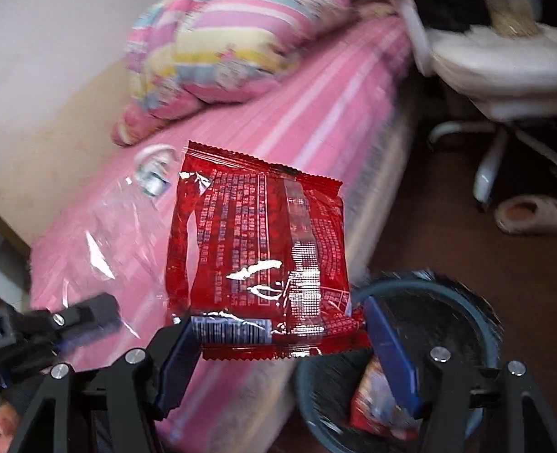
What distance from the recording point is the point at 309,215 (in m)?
0.130

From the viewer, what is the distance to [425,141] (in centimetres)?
99.3

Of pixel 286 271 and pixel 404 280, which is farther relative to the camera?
pixel 404 280

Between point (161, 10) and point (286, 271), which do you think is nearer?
point (286, 271)

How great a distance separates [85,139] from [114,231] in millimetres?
1545

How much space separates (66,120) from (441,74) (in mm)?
2054

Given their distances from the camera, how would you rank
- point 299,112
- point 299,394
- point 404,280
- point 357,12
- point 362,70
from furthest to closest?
point 357,12 > point 362,70 > point 299,112 > point 404,280 > point 299,394

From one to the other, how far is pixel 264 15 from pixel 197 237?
71.6cm

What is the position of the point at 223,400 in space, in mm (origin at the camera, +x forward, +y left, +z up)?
(320, 75, -232)

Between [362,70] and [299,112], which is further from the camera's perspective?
[362,70]

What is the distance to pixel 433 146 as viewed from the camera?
0.926 meters

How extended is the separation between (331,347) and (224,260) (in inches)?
2.17

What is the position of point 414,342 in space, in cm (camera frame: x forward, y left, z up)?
(7.7, -4.3, -3.7)

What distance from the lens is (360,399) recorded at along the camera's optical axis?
41.7 cm

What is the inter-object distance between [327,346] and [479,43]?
729 mm

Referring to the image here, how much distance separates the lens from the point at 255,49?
1.867 feet

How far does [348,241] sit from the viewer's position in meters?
0.538

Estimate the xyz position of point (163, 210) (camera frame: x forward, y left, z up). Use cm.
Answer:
(45.9, 19.8, 2.9)

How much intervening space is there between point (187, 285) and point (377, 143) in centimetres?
60.5

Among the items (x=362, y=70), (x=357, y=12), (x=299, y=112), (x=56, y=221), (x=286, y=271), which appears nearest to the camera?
(x=286, y=271)

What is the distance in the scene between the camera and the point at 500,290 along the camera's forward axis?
516mm

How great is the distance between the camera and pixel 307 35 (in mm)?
685

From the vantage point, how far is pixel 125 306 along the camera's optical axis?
33.7 cm
